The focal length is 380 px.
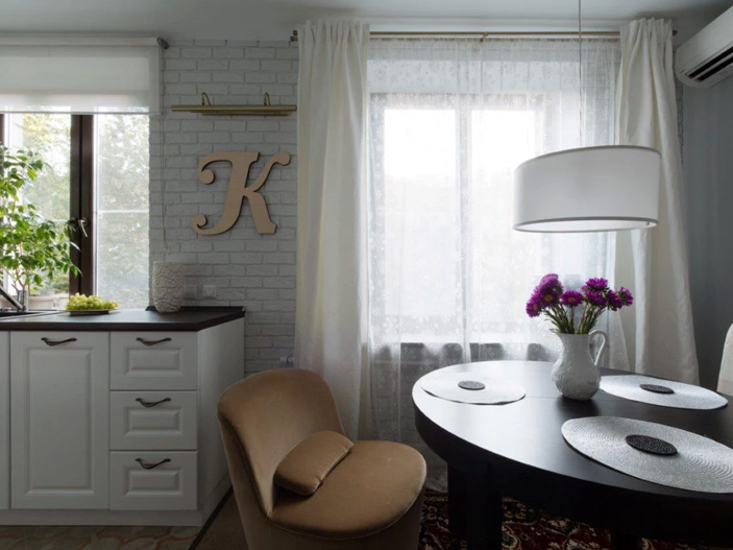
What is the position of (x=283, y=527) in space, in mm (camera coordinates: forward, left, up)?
(1118, 248, -746)

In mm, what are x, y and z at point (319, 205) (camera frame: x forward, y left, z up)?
(2180, 273, 402)

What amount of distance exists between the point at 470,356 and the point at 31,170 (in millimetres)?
2966

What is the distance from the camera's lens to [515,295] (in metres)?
2.29

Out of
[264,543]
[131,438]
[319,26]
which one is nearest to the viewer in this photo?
[264,543]

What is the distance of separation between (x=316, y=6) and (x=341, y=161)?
0.87 metres

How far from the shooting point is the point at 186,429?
5.60 ft

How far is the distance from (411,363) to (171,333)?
1.33m

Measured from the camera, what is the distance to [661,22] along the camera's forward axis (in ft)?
7.34

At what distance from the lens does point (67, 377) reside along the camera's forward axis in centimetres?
170

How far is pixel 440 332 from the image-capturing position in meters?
2.28

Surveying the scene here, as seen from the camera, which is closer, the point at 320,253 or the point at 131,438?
the point at 131,438

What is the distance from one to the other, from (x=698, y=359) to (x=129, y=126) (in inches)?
156

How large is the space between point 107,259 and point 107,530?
161 centimetres

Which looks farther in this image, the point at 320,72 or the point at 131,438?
the point at 320,72

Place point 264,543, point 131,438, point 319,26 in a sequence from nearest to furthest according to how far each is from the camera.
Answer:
1. point 264,543
2. point 131,438
3. point 319,26

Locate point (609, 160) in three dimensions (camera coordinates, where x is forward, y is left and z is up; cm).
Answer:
(115, -71, 34)

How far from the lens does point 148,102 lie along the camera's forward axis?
2297 millimetres

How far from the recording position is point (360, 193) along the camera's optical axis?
2.16 meters

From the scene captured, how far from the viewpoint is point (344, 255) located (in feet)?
7.12

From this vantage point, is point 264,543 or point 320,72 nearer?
point 264,543

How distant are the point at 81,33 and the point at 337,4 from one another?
1611 millimetres

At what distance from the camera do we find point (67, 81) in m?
2.28
